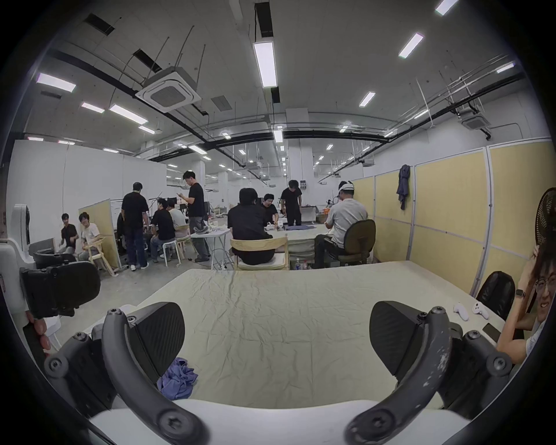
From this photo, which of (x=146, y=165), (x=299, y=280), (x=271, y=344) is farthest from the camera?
(x=146, y=165)

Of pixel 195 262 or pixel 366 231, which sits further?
pixel 195 262

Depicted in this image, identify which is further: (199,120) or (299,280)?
(199,120)

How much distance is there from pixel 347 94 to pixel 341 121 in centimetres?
164.8

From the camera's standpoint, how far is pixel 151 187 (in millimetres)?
4872

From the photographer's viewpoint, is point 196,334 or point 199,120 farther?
point 199,120

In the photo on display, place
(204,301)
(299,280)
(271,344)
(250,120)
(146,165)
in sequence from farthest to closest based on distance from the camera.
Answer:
(250,120) → (146,165) → (299,280) → (204,301) → (271,344)

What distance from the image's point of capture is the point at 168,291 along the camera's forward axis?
35.25 inches

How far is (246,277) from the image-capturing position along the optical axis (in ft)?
3.794

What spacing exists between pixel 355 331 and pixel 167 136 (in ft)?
30.617

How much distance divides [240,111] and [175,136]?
332.0 centimetres

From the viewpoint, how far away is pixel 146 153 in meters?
6.058

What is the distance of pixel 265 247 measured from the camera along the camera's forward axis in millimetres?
1374

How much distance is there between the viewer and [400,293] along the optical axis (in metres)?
0.725

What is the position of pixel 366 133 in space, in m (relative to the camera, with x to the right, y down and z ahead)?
(3.961, -4.002, 5.985)

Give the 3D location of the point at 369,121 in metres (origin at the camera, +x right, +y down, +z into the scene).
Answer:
(4.359, -4.830, 6.069)

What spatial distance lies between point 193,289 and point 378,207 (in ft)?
8.551

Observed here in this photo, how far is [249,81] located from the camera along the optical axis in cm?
406.4

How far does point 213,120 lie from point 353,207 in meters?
7.556

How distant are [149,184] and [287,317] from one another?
654.2 centimetres

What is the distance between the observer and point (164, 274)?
7.182 ft

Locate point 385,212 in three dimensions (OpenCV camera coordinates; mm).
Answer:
(1564, -156, 2057)

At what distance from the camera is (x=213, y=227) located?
2.046 metres
